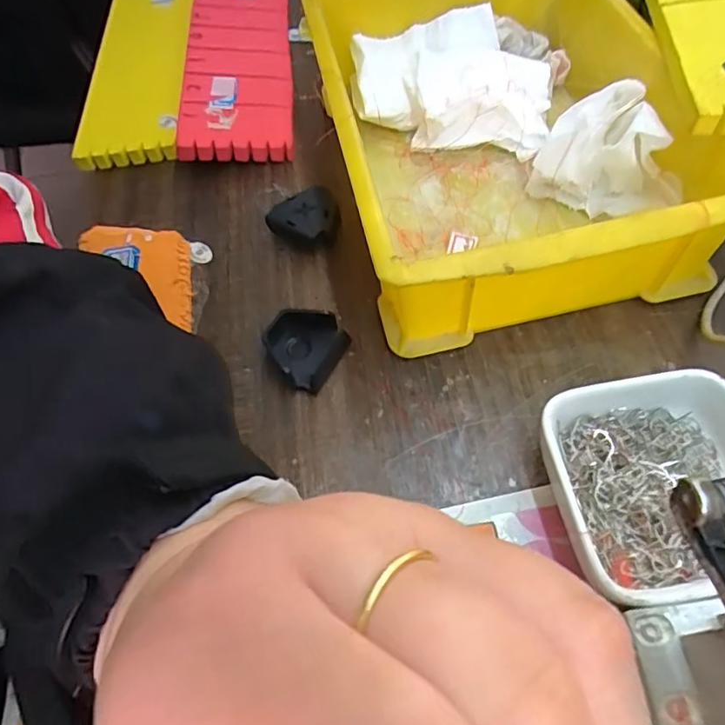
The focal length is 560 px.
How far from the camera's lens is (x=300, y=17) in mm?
432

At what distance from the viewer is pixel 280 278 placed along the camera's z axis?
0.32 metres

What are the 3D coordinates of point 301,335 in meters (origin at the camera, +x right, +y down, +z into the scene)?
(-0.032, -0.016, 0.294)

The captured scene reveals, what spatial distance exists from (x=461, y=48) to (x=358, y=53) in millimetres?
66

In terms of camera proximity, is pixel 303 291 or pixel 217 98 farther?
pixel 217 98

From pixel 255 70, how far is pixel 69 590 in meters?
0.36

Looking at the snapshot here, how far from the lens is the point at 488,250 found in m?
0.22

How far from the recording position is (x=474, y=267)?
0.22 meters

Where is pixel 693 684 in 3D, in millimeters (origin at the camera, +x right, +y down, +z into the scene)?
(104, 100, 183)

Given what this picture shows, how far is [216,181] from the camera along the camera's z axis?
0.36 meters

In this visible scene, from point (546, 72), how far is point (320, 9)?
0.491 feet

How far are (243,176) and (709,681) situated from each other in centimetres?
33.9

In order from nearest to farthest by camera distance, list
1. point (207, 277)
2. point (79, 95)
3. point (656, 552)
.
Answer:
1. point (656, 552)
2. point (207, 277)
3. point (79, 95)

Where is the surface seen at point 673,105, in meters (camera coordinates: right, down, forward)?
(0.153, -0.127, 0.261)

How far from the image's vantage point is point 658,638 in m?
0.19

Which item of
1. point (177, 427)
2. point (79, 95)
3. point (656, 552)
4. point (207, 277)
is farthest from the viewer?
point (79, 95)

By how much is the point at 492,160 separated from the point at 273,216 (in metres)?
0.14

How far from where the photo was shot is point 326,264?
12.42 inches

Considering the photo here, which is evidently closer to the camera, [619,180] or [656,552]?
[656,552]

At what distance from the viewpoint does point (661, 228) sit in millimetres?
218

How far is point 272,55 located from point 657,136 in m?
0.28

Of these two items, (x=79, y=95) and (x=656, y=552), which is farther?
(x=79, y=95)

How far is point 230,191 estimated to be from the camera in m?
0.35
